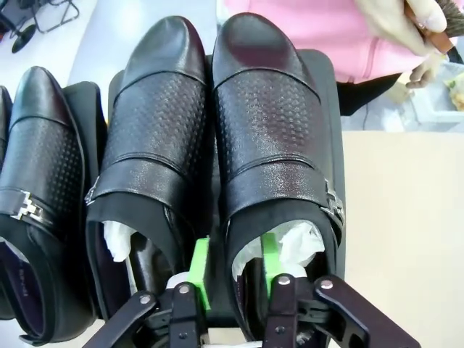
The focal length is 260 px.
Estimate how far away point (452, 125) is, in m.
1.16
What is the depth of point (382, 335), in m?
0.07
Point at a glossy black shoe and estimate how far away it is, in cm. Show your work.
Pixel: (272, 127)
Opposite edges: (221, 179), (331, 169)
Size in the image = sqrt((331 - 221)^2 + (179 - 169)^2) = 110 px
True size ≈ 6.4 cm
Depth = focal length * true size / size in the image = 260 * 6.4 / 110 = 15.1 cm
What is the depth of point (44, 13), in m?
1.77
